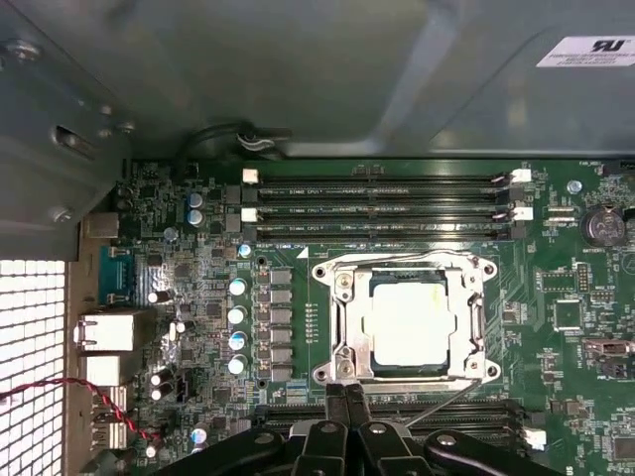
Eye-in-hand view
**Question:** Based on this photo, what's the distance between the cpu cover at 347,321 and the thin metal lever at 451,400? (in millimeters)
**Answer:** 71 millimeters

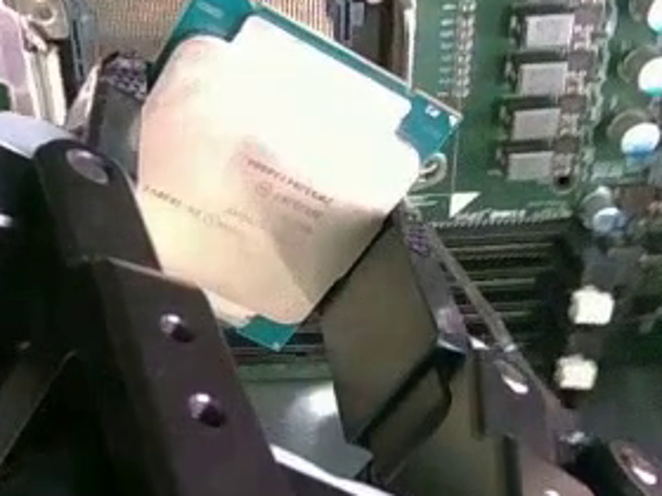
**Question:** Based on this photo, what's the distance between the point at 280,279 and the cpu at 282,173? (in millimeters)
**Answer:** 21 millimeters

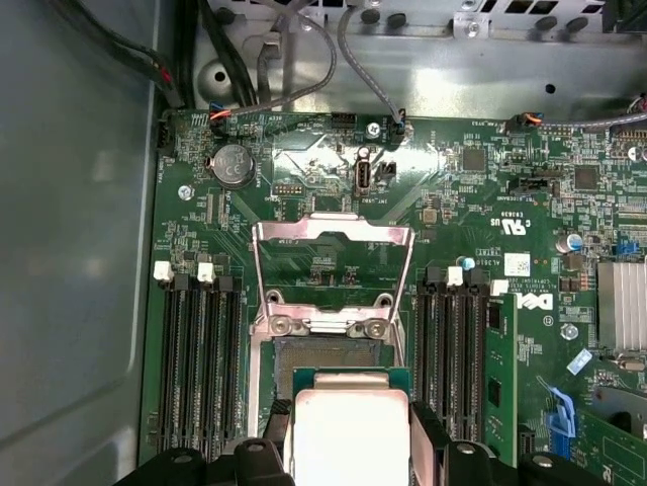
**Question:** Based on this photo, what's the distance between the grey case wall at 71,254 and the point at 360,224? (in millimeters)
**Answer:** 105 millimeters

